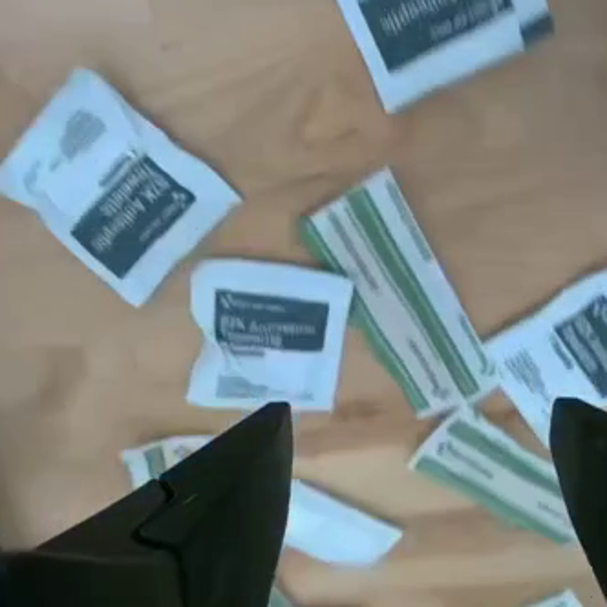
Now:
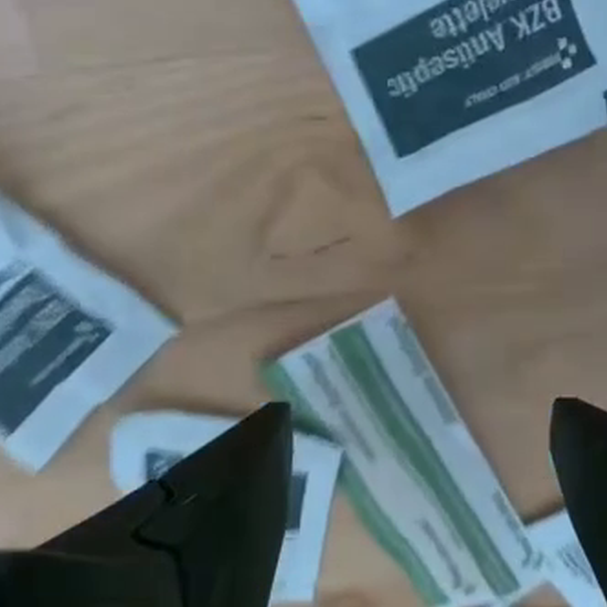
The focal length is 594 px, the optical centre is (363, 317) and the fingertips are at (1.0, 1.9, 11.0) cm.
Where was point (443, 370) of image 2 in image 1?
[422, 222]
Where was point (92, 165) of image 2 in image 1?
[187, 81]
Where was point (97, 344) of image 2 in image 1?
[186, 209]
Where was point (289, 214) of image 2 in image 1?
[317, 114]
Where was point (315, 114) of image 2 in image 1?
[335, 44]
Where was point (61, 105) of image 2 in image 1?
[166, 40]
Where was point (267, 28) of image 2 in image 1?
out of view
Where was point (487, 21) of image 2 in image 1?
out of view
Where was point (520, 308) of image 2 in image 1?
[473, 176]
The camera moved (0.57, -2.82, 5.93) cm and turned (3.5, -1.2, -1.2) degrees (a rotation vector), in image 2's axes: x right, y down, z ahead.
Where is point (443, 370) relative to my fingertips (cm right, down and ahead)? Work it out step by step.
Match in image 1: (422, 222)
Lens distortion: small
Without the rotation = (422, 222) rotated by (-3.5, 1.2, 1.2) degrees = (436, 260)
Shift in y = 260 - 370 = -110 px
Pixels from centre = 260 - 317 = -57 px
Depth = (focal length × move down - pixels from centre × move ahead) / shift = (594 × (-2.82) - (-57) × 5.93) / (-110) = (-1675.08 - (-338.01)) / (-110) = -1337.07 / (-110) = 12.2 cm
Right of the camera = (x - centre x) × depth / focal length = (443 - 363) × 12.2 / 594 = 1.6 cm
Down from the camera = (y - centre y) × depth / focal length = (370 - 317) × 12.2 / 594 = 1.1 cm
From the fingertips = (right, down, depth) - fingertips = (1.6, 1.1, 12.2) - (1.0, 1.9, 11.0) = (0.6, -0.8, 1.2) cm
Between the fingers? maybe
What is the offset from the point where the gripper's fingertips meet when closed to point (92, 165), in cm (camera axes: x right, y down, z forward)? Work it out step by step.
Match in image 1: (187, 81)
Lens distortion: small
Without the rotation = (187, 81) rotated by (-3.5, 1.2, 1.2) degrees = (209, 120)
Shift in x = 209 - 92 = 117 px
Pixels from centre = 209 - 363 = -154 px
Depth = (focal length × move right - pixels from centre × move ahead) / shift = (594 × 0.57 - (-154) × 5.93) / 117 = (338.58 - (-913.22)) / 117 = 1251.8 / 117 = 10.7 cm
Right of the camera = (x - centre x) × depth / focal length = (92 - 363) × 10.7 / 594 = -4.9 cm
Down from the camera = (y - centre y) × depth / focal length = (165 - 317) × 10.7 / 594 = -2.7 cm
From the fingertips = (right, down, depth) - fingertips = (-4.9, -2.7, 10.7) - (1.0, 1.9, 11.0) = (-5.9, -4.6, -0.3) cm
Between the fingers? no
